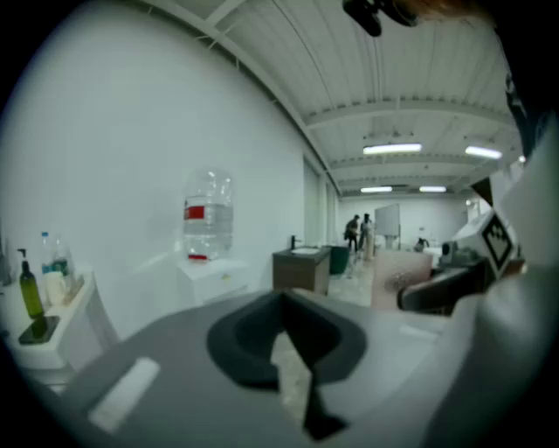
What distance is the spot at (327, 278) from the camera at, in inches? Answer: Roughly 66.8in.
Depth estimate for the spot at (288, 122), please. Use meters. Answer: Roughly 1.856m.
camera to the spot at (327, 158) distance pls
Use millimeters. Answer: Roughly 3518mm.
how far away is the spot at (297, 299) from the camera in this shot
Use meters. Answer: Roughly 0.091m.
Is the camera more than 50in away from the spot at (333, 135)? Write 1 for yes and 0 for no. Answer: 1
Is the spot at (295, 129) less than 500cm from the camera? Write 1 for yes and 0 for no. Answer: 1
